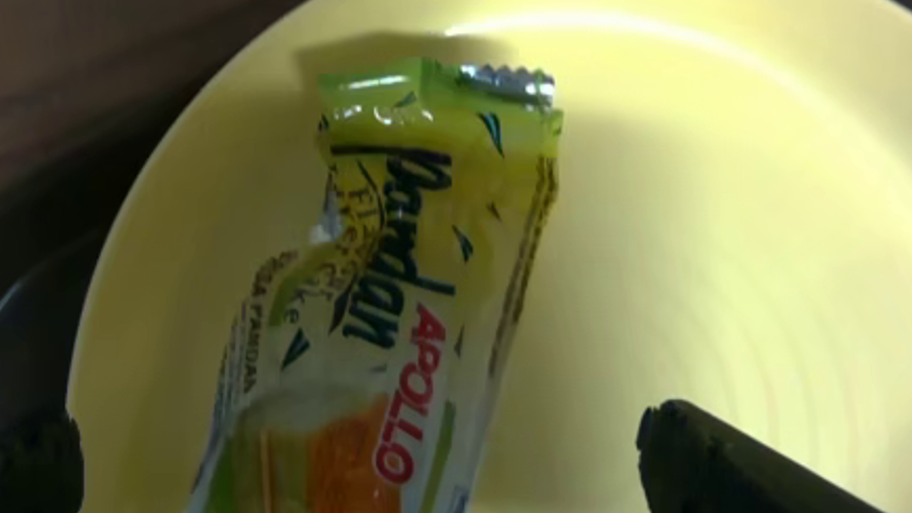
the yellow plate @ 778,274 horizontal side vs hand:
Right
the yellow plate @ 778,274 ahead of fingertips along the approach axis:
4.1 centimeters
